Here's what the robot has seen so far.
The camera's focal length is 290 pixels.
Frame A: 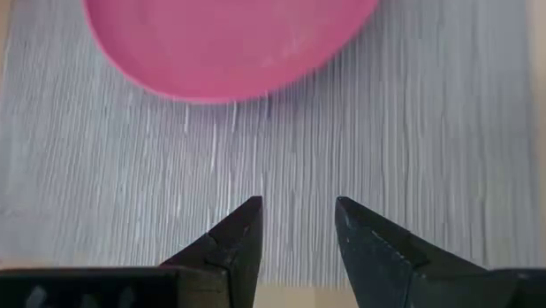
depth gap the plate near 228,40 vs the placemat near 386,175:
0.030 m.
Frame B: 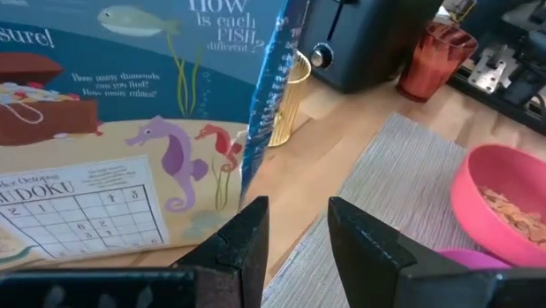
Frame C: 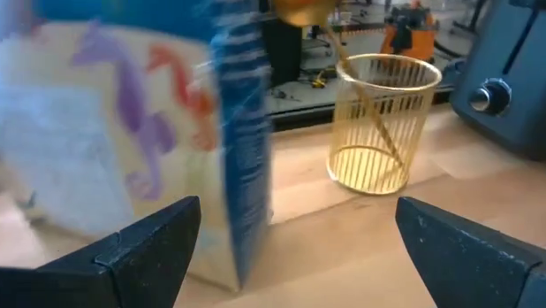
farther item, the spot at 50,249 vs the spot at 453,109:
The spot at 453,109.
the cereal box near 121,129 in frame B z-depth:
0.151 m.
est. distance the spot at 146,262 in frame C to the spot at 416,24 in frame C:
2.944 m.
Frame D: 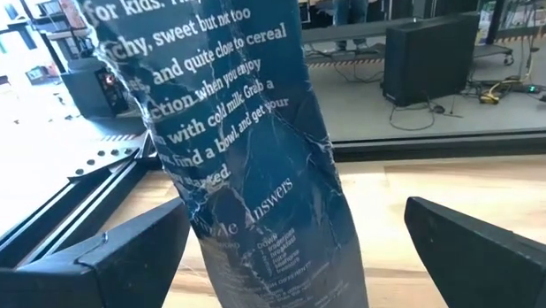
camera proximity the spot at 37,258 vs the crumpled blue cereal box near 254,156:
The crumpled blue cereal box near 254,156.
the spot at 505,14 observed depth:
2.728 m.
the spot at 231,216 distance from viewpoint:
0.077 m.
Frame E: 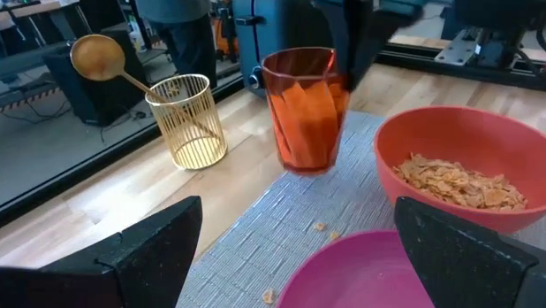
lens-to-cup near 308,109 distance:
0.258 m.
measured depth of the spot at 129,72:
2.339 m.
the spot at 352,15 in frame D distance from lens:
2.621 m.
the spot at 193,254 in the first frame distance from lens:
0.063 m.
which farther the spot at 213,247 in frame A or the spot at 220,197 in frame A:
The spot at 220,197 in frame A.
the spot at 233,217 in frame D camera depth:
0.077 m.
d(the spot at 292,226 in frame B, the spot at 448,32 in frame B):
0.430 m.
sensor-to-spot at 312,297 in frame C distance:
0.180 m.
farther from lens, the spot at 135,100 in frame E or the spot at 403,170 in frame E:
The spot at 135,100 in frame E.
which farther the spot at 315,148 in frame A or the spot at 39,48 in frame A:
The spot at 39,48 in frame A.
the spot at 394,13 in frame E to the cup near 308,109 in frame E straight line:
0.099 m.
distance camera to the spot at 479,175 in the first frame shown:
0.140 m.
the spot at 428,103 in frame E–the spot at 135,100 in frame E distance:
2.482 m.
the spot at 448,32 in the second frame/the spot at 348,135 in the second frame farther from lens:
The spot at 448,32 in the second frame.
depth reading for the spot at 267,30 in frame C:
2.178 m.
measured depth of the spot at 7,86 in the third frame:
0.139 m.
